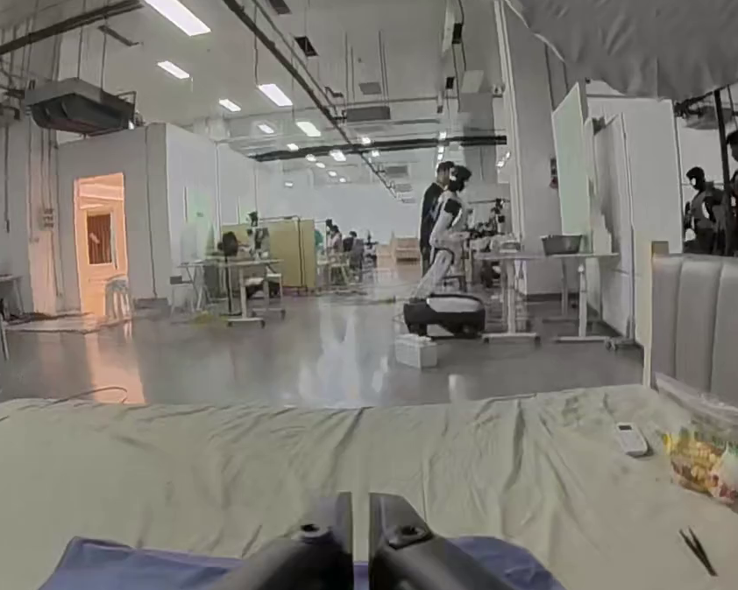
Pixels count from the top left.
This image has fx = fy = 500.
Work out how far point [336, 354] is from point [146, 448]. (in meters)
=> My estimate is 2.99 meters.
Which is further off, point [642, 168] or point [336, 354]?
=> The farther one is point [336, 354].
Pick the nearer of point [146, 448] and point [100, 376].
=> It looks like point [146, 448] is nearer.
What is the depth value of point [675, 298] in meters?
=> That's 1.01 meters.
What's the z-distance of point [524, 209] from the camera in meters?
=> Looks like 5.76 meters.
Please report the distance between the lens and point [48, 378]. (in meters)
=> 3.53 meters.
